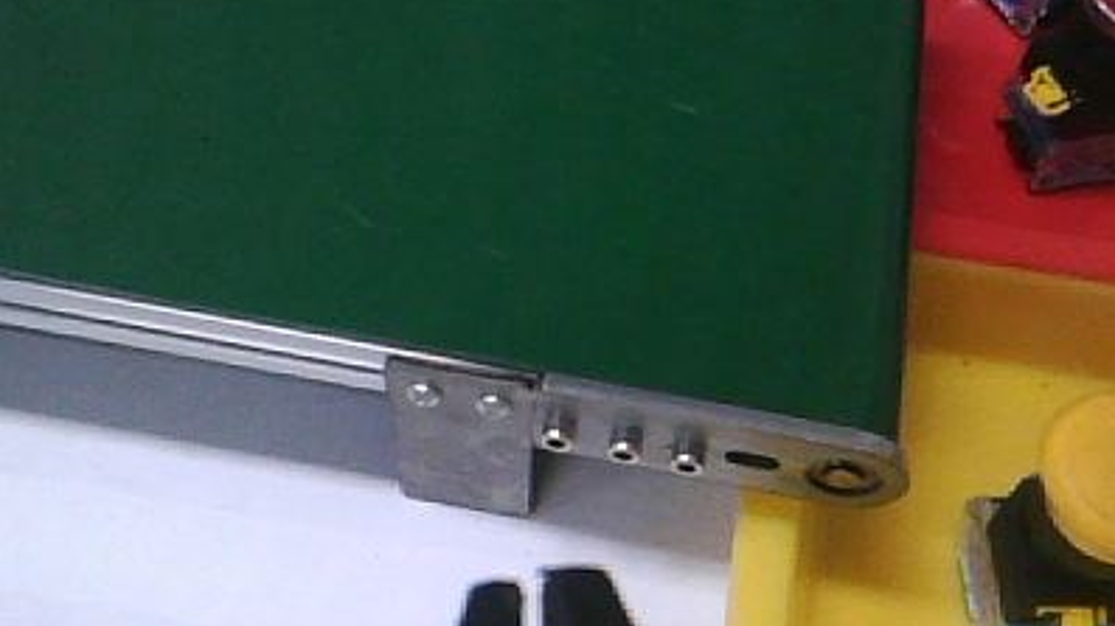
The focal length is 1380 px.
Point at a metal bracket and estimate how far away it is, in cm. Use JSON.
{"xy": [464, 422], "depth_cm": 31.3}
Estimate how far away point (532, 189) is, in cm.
32.1
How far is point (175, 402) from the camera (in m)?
0.369
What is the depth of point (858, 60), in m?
0.343
